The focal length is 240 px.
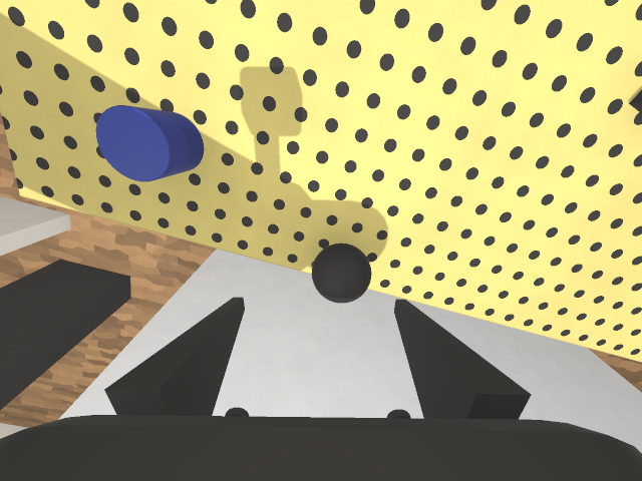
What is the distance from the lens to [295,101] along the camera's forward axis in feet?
0.475

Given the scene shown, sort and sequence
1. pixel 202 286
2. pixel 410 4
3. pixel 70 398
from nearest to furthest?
pixel 410 4
pixel 202 286
pixel 70 398

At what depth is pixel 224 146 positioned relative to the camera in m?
0.156

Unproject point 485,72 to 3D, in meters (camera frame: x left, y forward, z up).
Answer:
(-0.096, 0.138, 0.098)

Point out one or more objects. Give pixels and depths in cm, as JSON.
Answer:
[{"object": "cylinder", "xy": [148, 142], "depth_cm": 12.0}, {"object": "ball", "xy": [341, 273], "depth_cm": 14.9}]

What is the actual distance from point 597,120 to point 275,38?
7.97 inches

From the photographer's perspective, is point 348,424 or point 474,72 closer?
point 348,424

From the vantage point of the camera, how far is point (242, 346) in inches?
17.43

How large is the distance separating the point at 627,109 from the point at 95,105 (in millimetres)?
328

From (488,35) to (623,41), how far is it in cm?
7.6

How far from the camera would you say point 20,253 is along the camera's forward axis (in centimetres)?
123.1

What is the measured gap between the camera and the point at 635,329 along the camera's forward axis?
21.7cm

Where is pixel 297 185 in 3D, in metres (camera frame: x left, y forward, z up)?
(0.017, 0.166, 0.039)

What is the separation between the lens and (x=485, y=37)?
131 mm

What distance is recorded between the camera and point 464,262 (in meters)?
0.190

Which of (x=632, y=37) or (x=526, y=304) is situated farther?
(x=526, y=304)

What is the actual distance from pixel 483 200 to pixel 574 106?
0.232ft

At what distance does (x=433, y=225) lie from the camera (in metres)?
0.178
